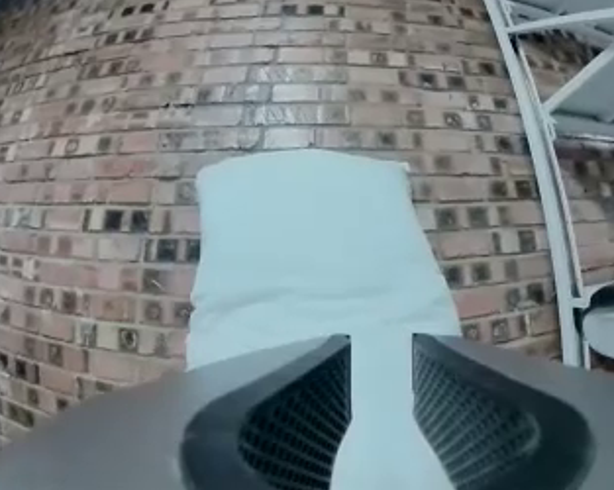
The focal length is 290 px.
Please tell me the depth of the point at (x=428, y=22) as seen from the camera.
Estimated at 0.639 metres.
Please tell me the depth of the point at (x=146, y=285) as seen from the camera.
Estimated at 0.594 metres.
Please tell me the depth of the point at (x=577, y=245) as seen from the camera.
Estimated at 0.522 metres.
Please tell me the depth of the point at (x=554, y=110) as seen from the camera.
Estimated at 0.467 metres.
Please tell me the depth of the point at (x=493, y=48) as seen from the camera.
Estimated at 0.613 metres.
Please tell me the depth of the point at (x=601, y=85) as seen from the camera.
Estimated at 0.356 metres.
